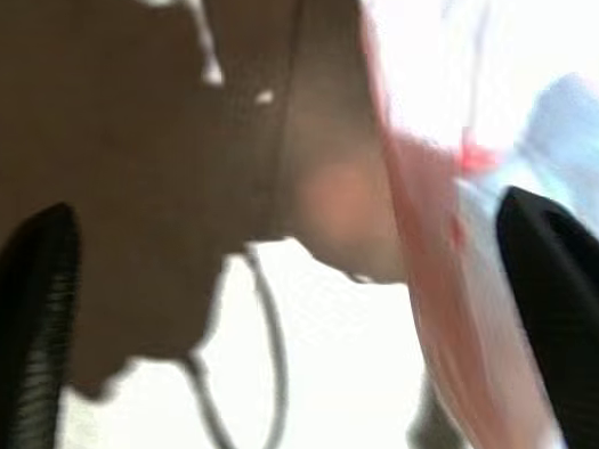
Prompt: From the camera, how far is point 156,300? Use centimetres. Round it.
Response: approx. 45 cm

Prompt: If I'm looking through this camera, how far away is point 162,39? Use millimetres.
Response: approx. 429 mm

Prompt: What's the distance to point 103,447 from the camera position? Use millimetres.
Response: approx. 455 mm

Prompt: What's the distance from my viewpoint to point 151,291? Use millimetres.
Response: approx. 447 mm

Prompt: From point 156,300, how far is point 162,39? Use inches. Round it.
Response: approx. 6 in

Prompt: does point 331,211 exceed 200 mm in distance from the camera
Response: yes

